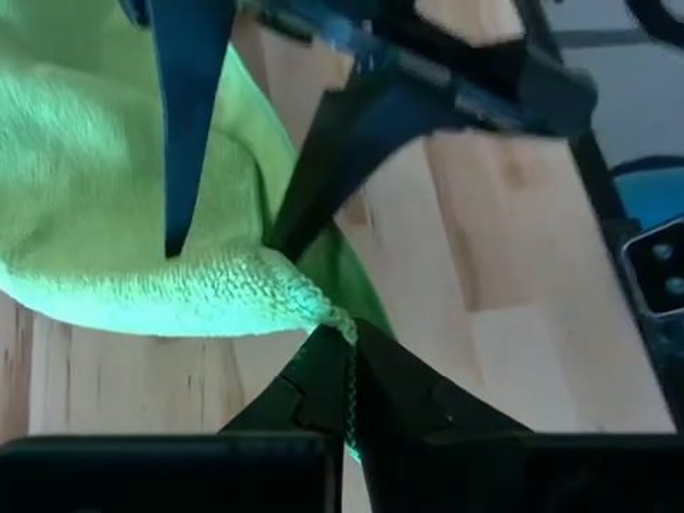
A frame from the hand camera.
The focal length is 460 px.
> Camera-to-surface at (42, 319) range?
About 21.5 cm from the camera.
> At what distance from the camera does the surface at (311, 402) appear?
The surface at (311, 402) sits about 6.5 cm away.
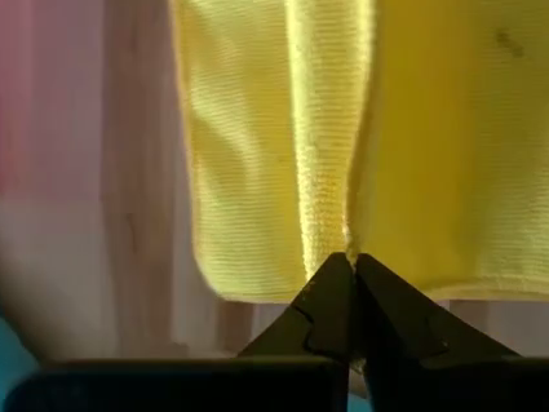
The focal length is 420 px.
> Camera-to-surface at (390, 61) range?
About 14.7 cm from the camera.
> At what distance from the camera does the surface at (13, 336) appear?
The surface at (13, 336) sits about 23.8 cm away.
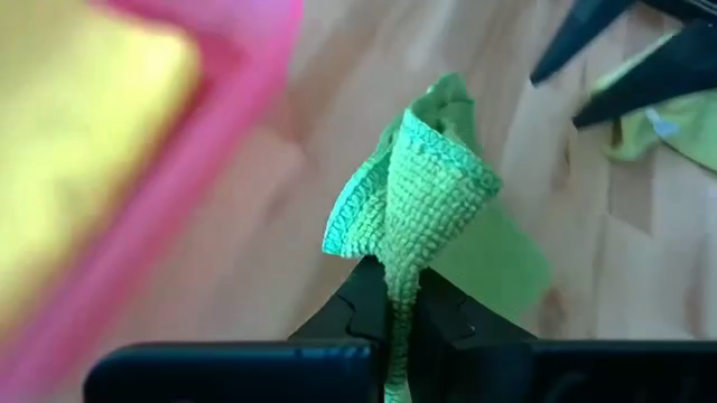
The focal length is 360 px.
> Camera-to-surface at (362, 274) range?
About 8.6 cm from the camera.
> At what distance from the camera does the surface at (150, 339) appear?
The surface at (150, 339) sits about 18.0 cm away.
